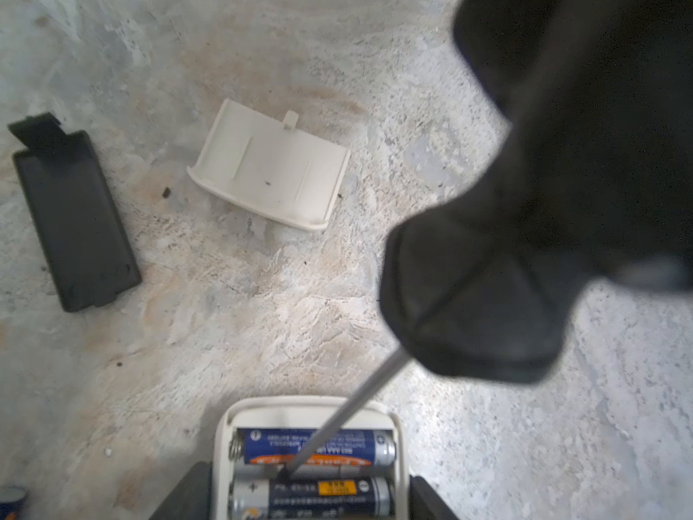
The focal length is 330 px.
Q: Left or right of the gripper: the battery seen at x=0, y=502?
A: Left
